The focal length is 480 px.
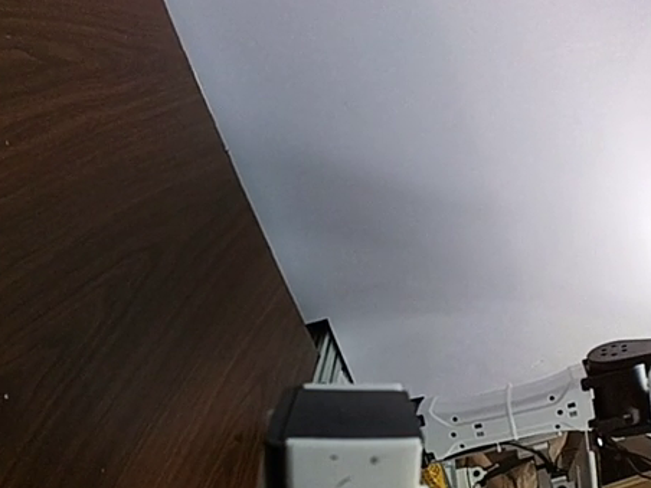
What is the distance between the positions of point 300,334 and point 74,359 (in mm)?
409

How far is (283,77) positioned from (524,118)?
13.19 inches

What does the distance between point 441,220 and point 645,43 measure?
40.5cm

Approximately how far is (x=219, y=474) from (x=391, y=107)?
49.4cm

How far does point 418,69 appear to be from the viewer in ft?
2.007

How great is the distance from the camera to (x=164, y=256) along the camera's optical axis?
1.360 ft

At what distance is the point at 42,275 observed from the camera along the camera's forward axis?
27.3 centimetres

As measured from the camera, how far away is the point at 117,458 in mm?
277

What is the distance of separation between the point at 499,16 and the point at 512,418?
19.73 inches

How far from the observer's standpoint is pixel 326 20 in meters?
0.607

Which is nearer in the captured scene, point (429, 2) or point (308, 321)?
point (429, 2)

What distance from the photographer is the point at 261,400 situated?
0.495m

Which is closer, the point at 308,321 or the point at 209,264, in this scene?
the point at 209,264

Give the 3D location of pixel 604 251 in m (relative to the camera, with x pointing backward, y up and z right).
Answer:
(-0.649, -0.004, 0.420)

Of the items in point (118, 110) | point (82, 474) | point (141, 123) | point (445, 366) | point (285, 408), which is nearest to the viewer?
point (285, 408)

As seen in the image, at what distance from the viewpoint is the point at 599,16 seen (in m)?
0.544

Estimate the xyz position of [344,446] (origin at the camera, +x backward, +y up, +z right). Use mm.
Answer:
(-64, -28, 3)

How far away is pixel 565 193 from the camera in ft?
2.077

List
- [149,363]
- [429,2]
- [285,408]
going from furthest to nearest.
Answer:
[429,2] → [149,363] → [285,408]

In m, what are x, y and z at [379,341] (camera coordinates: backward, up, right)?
(-0.753, -0.155, 0.086)

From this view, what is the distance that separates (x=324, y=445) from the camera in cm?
6.4

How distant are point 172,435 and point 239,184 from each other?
36.1cm
